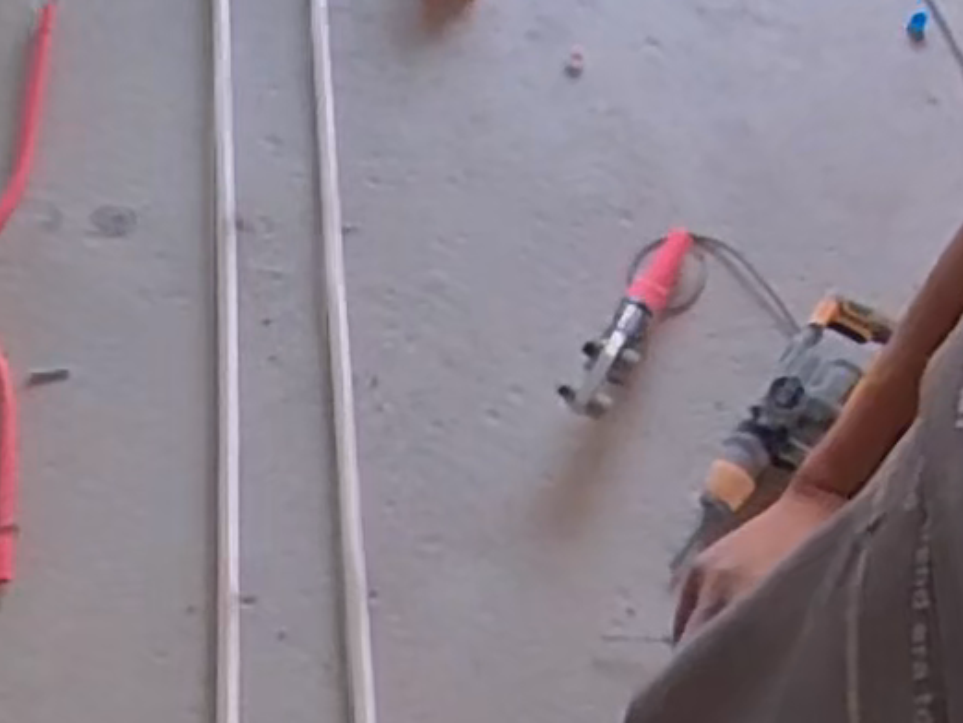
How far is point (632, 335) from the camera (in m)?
1.670
